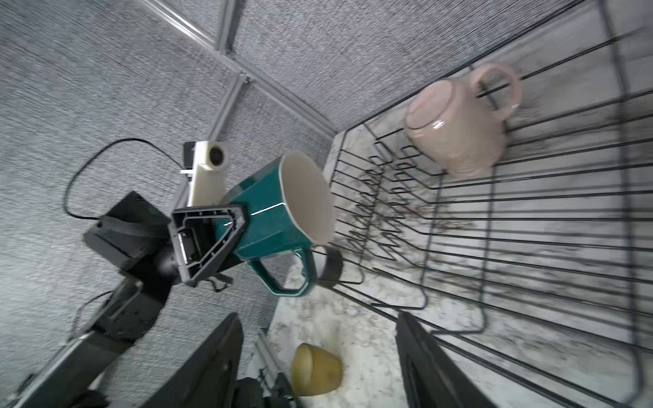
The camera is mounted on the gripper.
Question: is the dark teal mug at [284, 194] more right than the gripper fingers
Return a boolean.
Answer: false

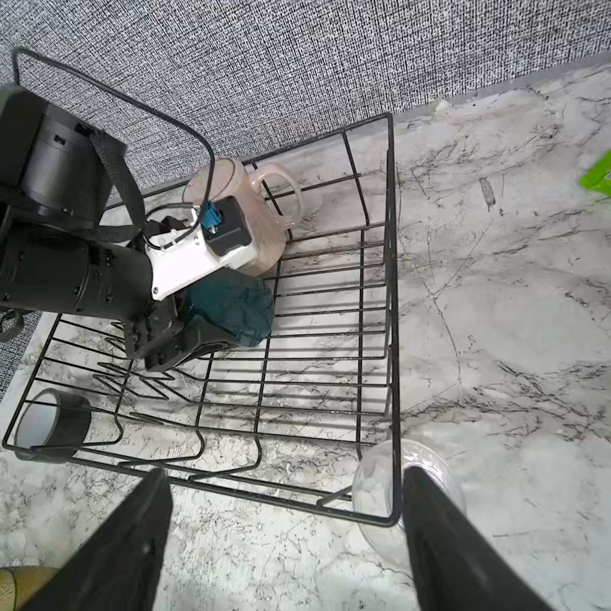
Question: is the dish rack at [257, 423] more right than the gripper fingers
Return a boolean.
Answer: false

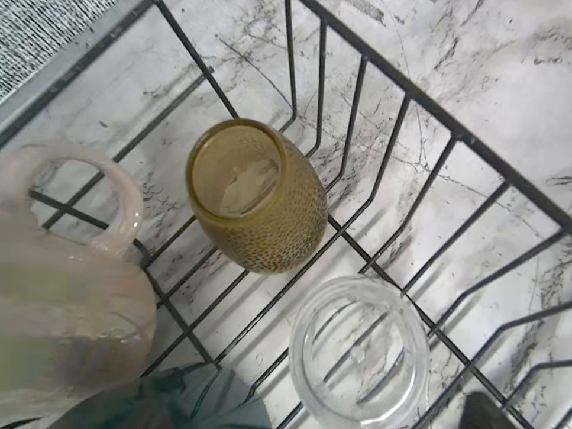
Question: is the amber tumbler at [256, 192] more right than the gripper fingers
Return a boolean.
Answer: false

